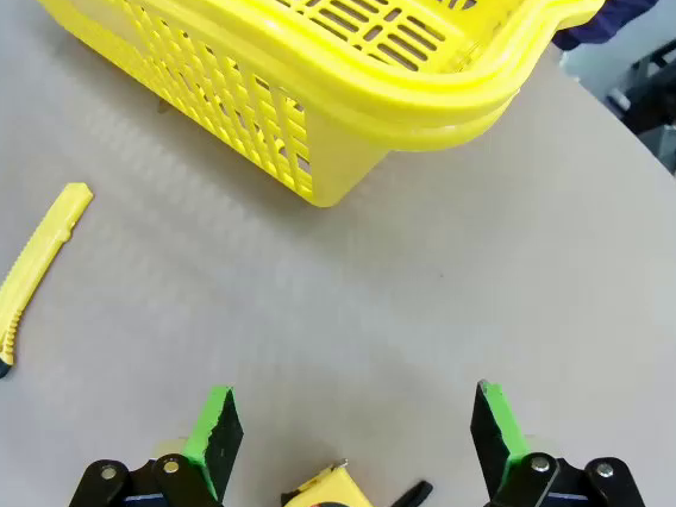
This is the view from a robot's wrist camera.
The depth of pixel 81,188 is 25.8 cm.
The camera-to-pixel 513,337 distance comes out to 24.5 cm.
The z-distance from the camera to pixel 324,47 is 10.7 cm.
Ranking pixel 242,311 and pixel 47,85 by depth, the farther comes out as pixel 47,85.
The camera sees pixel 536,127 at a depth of 27.0 cm.
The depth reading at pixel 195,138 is 27.4 cm.
